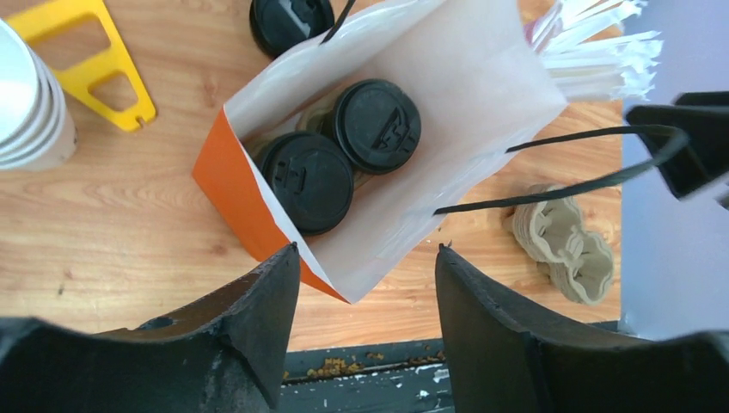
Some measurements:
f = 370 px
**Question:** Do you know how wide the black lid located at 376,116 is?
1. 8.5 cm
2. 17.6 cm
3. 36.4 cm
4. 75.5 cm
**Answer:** 1

